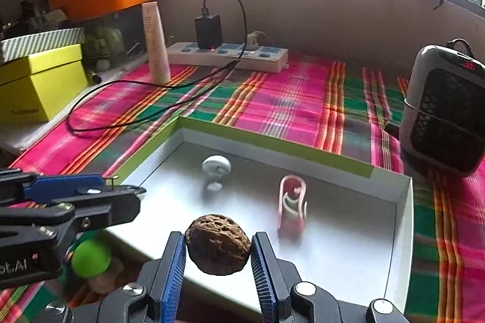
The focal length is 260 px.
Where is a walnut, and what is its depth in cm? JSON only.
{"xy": [218, 245], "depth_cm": 11.1}
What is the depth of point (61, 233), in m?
0.09
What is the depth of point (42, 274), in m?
0.07
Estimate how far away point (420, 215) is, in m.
0.19
